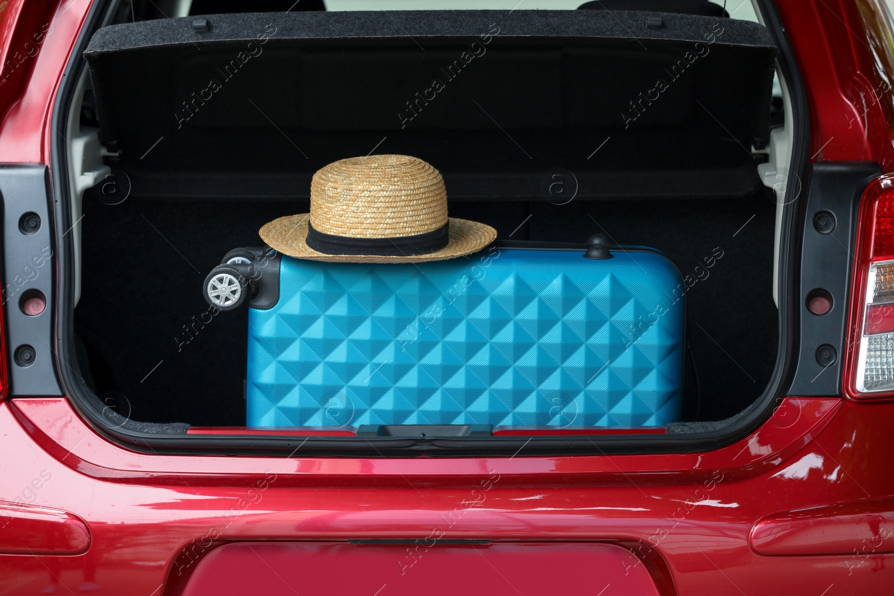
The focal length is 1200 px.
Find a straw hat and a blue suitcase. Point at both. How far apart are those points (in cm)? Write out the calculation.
Straw hat: pixel (377, 216), depth ≈ 162.1 cm
Blue suitcase: pixel (463, 339), depth ≈ 164.1 cm
Difference across the image ≈ 20.3 cm
Depth difference = 164.1 - 162.1 = 2.0 cm
Straight-line distance = √(difference across the image² + depth difference²) = √(20.3² + 2.0²) = 20.4 cm
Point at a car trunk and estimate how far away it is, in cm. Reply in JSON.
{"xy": [439, 107], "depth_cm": 179.5}
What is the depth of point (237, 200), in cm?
197.0
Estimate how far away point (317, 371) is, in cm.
165.3
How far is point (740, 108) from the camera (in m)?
1.751
